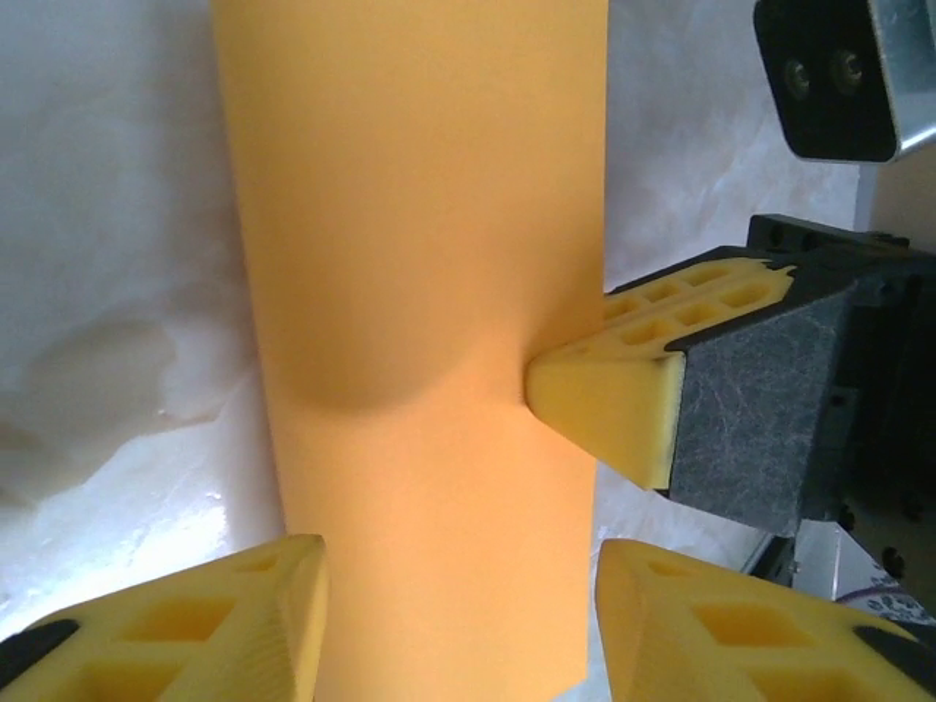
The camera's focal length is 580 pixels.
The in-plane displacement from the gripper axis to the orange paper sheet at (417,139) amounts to 9 mm to the left and 61 mm up.
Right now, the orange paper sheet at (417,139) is 76 mm from the gripper tips.
